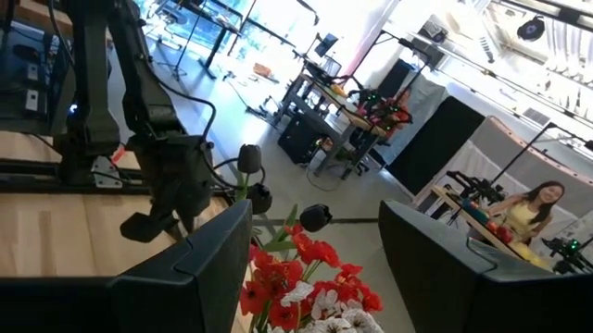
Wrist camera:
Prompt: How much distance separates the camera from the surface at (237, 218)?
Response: It's about 0.086 meters away.

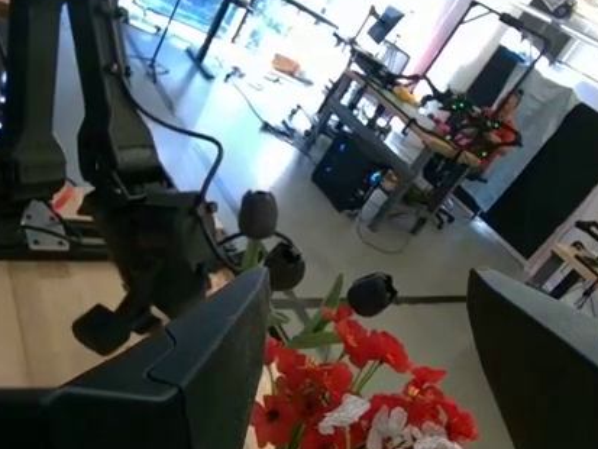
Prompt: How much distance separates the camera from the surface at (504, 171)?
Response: It's about 4.785 meters away.

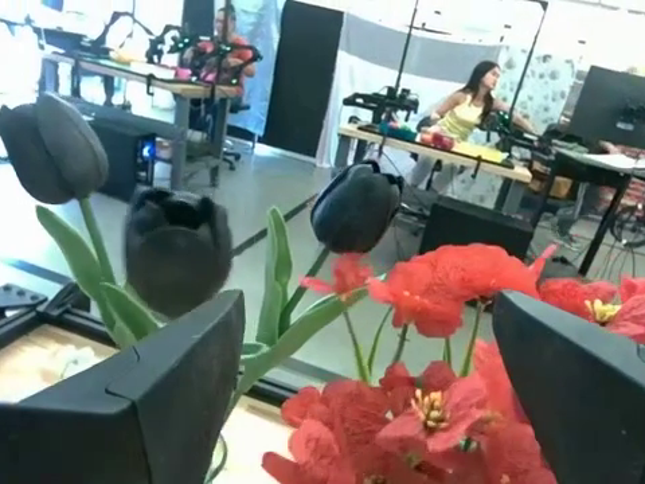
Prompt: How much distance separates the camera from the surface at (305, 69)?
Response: It's about 4.662 meters away.

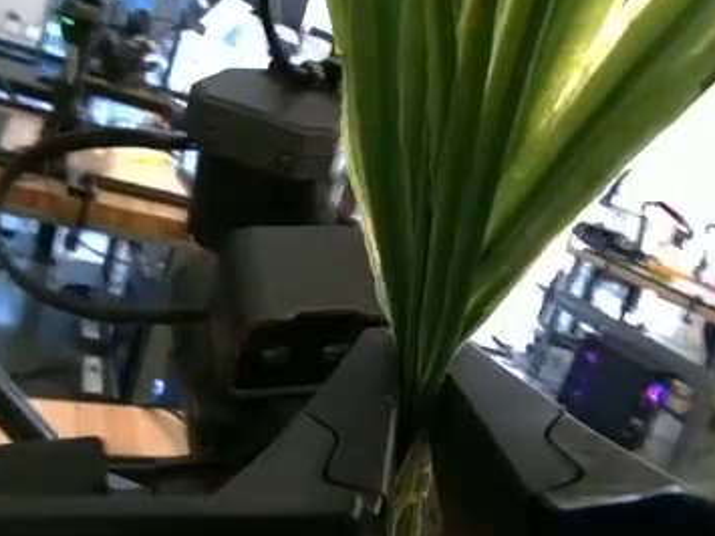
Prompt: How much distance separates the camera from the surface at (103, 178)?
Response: It's about 1.507 meters away.

